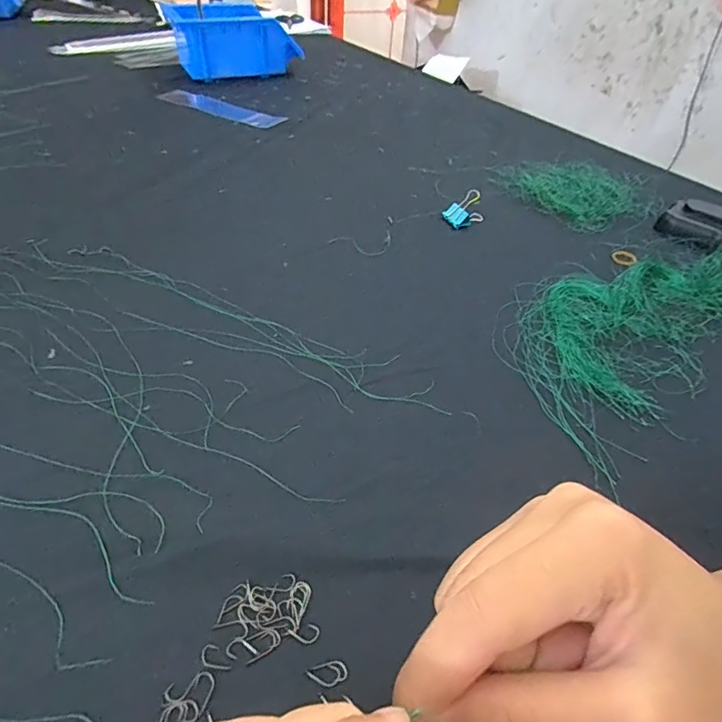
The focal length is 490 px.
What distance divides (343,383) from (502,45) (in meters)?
1.48

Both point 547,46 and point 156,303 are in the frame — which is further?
point 547,46

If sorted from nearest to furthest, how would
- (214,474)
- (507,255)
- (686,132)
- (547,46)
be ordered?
(214,474)
(507,255)
(686,132)
(547,46)

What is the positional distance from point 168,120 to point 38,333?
0.39 m

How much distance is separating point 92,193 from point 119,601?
0.39m

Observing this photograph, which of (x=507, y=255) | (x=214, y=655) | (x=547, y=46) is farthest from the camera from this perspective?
(x=547, y=46)

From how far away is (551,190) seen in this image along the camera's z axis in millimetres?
482

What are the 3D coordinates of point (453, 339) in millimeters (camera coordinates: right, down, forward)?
(64, -15, 336)

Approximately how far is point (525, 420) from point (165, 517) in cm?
20.4

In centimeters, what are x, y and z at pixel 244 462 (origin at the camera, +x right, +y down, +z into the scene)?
(-6.2, 5.4, 26.0)

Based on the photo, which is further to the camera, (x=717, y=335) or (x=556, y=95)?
(x=556, y=95)

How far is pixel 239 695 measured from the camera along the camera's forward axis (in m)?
0.19

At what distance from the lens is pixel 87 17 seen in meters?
0.92

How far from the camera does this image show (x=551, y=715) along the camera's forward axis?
0.386ft

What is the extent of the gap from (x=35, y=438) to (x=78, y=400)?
0.03 metres

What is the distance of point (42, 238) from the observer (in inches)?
15.73

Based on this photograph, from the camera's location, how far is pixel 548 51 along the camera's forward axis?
127.0cm

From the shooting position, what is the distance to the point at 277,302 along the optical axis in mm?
359

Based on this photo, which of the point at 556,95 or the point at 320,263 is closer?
the point at 320,263

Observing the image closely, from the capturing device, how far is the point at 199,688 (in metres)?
0.19

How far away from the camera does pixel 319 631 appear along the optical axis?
0.669 feet

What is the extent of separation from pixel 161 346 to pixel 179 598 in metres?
0.17

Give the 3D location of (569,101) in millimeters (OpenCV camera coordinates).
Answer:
(541, -672, 1260)
